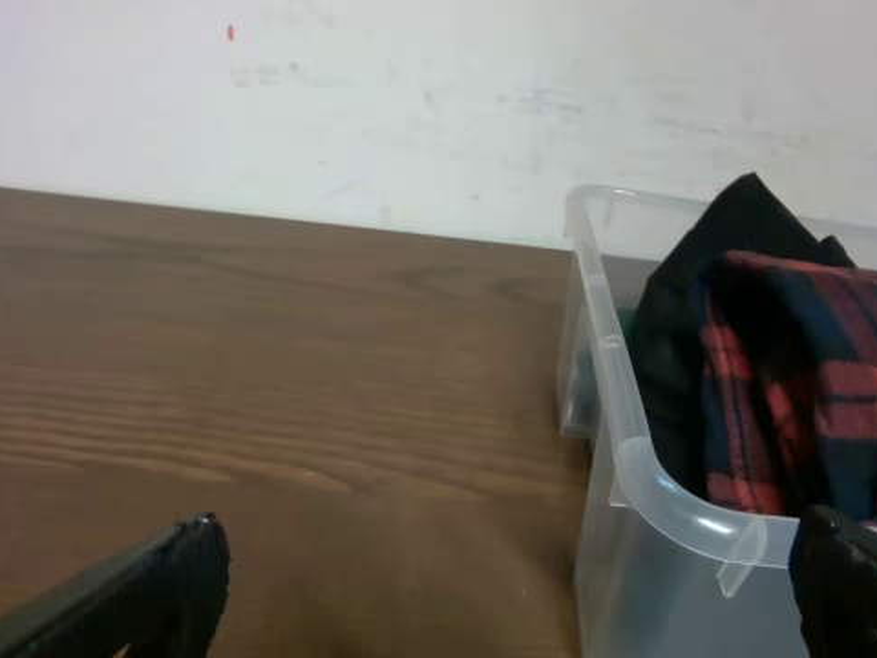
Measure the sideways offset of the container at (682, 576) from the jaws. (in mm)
56 mm right
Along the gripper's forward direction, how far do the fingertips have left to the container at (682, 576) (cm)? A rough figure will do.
around 5 cm
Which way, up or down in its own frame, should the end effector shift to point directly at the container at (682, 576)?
down
